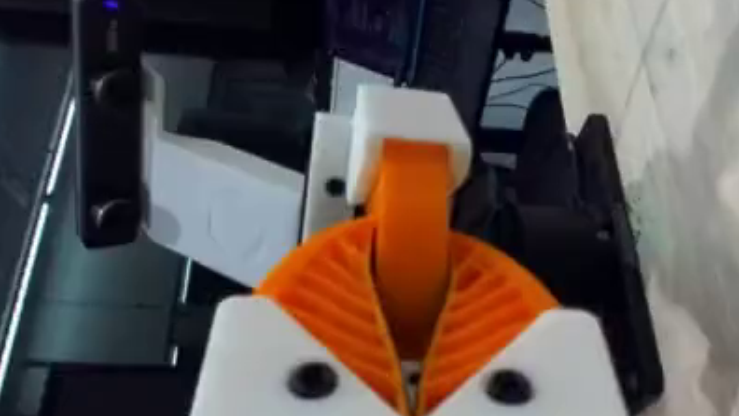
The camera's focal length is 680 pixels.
Estimate the camera's range to the spot at 663,159. Answer in inches. Roughly is fine. Just the number.
15
Is the spot at 616,114 more than 7 in from where the picture was taken?
Yes.
Kindly provide the distance between the spot at 125,66 and the spot at 366,372. Answer in inches. Roughly is fine. Just the number.
9
What is the distance between the camera and the spot at 176,0, in inches? Roughly is fine. Just the number.
119
Please determine whether the spot at 635,262 is closer to the camera than the spot at 125,66.
No.
Tell me how far into the scene the spot at 116,291 sits, measured from the camera. Answer in inches. Roughly is fine. Just the number.
121
